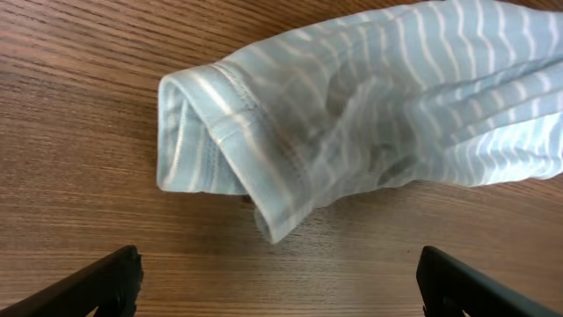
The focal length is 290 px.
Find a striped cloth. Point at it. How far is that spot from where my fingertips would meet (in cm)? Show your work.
Where the fingertips would meet: pixel (279, 260), depth ≈ 9.5 cm
Striped cloth: pixel (398, 95), depth ≈ 14.6 cm
Forward = object depth - fingertip depth = 14.6 - 9.5 = 5.1 cm
Right of the fingertips ≈ 6.0 cm
Down from the fingertips ≈ -6.6 cm
Straight-line distance = sqrt(forward^2 + right^2 + down^2) = sqrt(5.1^2 + 6.0^2 + (-6.6)^2) = 10.3 cm
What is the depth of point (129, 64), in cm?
11.6
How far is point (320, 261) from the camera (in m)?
0.199
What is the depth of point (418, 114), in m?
0.155
